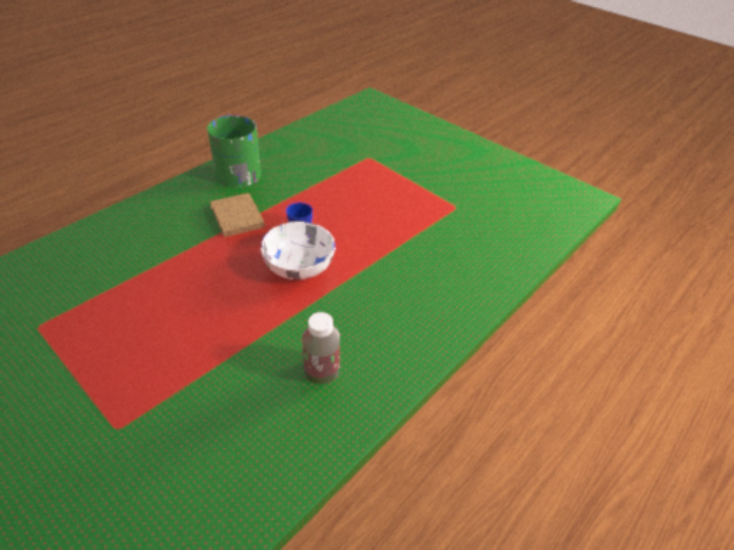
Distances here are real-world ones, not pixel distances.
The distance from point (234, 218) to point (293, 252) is 5.3 in.
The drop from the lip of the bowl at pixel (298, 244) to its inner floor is 1.5 in.
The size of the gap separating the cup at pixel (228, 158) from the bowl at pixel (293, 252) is 7.6 in.
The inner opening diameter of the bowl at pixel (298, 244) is 4.5 in.
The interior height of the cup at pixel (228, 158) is 3.9 in.
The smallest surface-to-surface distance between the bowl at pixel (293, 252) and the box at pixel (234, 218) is 2.5 in.
